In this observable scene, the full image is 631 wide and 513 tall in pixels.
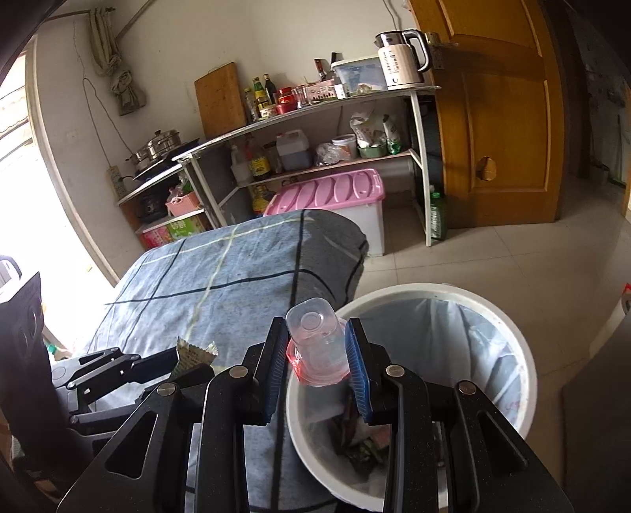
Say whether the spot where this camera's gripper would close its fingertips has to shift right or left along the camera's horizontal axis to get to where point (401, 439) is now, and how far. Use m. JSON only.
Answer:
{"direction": "right", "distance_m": 0.021}

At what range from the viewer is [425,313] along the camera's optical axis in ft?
0.877

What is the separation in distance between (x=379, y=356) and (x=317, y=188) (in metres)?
1.109

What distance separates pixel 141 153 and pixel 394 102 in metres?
1.597

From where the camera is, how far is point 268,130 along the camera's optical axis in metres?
1.178

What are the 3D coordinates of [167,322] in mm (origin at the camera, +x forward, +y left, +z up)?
(342, 243, -95)

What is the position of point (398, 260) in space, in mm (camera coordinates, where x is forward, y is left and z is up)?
(1062, -387, 22)

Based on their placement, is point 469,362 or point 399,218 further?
point 399,218

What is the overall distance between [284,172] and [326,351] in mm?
1275

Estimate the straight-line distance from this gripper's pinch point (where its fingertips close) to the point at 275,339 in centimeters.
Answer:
3.6

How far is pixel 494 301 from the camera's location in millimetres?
730

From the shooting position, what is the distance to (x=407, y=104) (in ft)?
3.221

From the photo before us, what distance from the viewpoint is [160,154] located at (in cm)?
98.5

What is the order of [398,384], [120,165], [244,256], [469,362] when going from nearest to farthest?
1. [398,384]
2. [469,362]
3. [244,256]
4. [120,165]

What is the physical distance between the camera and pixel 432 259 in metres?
1.002

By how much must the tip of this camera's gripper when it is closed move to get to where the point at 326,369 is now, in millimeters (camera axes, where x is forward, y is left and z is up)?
(2, -6, -23)

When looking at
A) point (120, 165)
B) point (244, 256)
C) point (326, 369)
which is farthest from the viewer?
point (120, 165)

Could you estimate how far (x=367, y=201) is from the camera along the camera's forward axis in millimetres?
911

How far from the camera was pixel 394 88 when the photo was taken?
0.661m

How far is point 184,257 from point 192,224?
2.908ft

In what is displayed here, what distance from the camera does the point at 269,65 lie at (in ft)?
3.250

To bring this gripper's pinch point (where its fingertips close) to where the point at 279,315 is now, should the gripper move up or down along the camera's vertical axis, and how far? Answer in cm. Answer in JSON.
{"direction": "down", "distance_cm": 2.5}

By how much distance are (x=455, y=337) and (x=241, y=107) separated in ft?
4.671

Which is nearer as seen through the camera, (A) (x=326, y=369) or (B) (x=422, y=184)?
(A) (x=326, y=369)

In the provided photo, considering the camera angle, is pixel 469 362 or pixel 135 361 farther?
pixel 469 362

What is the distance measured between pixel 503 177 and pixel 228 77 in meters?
1.562

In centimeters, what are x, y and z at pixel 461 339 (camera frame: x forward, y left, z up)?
(24.6, -17.8, -8.9)
